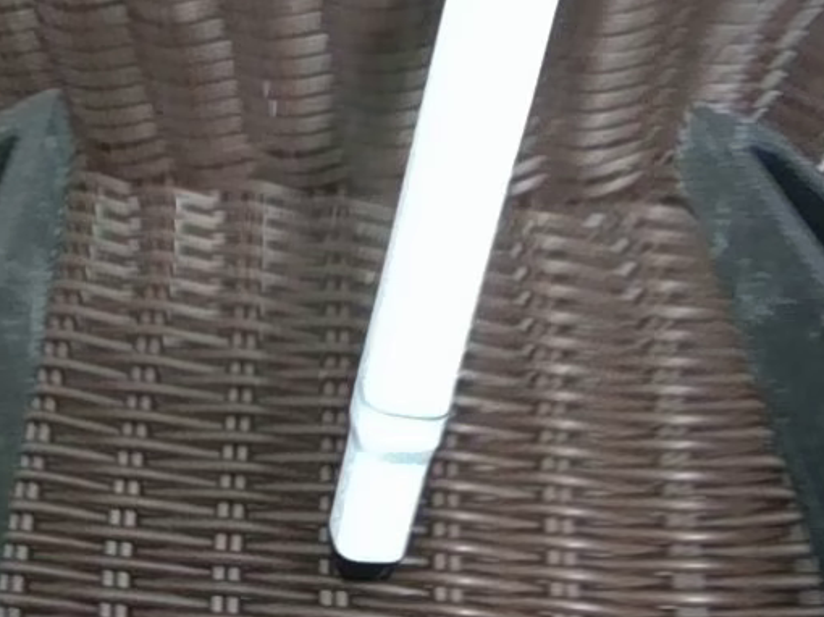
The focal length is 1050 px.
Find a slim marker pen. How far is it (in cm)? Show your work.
Pixel: (462, 125)
Opposite edges: (416, 125), (515, 148)
Apparent span = sqrt((515 - 416)**2 + (148 - 125)**2) = 102 px
Actual span ~ 1.6 cm
Distance = focal length * actual span / apparent span = 1050 * 1.6 / 102 = 16.5 cm
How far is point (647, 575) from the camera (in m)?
0.198
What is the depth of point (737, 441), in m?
0.210
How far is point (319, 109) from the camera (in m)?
0.226
